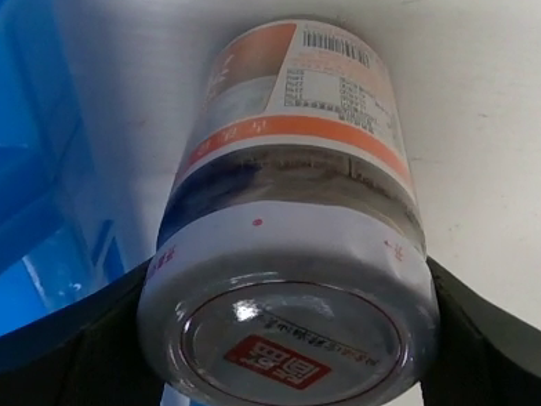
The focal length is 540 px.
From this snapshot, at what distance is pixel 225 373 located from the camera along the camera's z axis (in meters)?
0.114

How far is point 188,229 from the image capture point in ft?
0.343

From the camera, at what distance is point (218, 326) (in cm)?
10.4

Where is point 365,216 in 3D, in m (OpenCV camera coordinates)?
(0.018, 0.002, 0.102)

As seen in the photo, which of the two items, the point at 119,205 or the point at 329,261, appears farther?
the point at 119,205

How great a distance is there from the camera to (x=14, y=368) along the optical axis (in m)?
0.074

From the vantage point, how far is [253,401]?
0.395ft

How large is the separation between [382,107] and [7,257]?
9.8cm

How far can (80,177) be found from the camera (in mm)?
153

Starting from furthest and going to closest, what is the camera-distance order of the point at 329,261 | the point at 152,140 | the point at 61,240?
1. the point at 152,140
2. the point at 61,240
3. the point at 329,261

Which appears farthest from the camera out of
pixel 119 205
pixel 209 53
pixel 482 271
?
pixel 482 271

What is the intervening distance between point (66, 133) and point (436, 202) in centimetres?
13.7

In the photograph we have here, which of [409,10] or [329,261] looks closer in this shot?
[329,261]

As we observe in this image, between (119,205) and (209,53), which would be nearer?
(209,53)

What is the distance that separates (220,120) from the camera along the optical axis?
0.128 m

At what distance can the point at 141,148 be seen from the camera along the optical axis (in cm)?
19.3

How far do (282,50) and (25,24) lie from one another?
60mm

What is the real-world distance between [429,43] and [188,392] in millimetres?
123

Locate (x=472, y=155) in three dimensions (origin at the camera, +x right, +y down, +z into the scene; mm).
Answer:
(75, -18, 195)

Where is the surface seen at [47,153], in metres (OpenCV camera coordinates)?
(-0.051, -0.011, 0.129)

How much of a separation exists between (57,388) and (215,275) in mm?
30

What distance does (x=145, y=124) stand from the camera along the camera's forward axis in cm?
18.6

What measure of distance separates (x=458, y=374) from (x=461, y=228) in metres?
0.137
